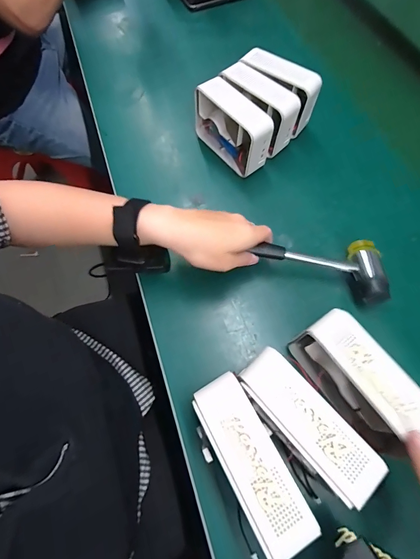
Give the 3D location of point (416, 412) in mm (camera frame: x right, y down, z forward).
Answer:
(166, 101, 287)

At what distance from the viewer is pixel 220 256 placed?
0.342 m

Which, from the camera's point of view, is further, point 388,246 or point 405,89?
point 405,89

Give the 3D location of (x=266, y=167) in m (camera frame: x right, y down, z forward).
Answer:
(0.088, -0.180, 0.481)

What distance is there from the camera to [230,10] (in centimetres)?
62.6

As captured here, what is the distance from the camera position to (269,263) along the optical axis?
1.460 feet

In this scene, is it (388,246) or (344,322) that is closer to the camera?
(344,322)

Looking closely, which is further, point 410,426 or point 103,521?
point 410,426

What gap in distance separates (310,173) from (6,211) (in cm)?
41.4

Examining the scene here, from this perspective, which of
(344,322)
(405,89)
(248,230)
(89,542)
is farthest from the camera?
(405,89)

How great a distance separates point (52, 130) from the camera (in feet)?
2.377

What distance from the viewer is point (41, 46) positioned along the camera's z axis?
0.730 meters

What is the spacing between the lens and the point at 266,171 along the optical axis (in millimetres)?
481

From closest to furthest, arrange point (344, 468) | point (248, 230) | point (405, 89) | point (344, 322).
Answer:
point (344, 468) < point (344, 322) < point (248, 230) < point (405, 89)

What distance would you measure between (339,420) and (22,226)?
35.1cm

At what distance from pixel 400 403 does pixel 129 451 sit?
0.356 meters

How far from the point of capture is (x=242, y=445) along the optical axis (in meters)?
0.280

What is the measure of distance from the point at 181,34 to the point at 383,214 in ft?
1.829

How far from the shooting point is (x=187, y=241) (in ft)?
1.079

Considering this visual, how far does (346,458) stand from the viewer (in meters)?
0.279

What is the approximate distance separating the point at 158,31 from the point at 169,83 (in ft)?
0.343

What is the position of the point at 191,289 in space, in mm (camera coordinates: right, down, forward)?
(-26, 7, 446)

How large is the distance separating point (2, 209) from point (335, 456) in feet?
1.221
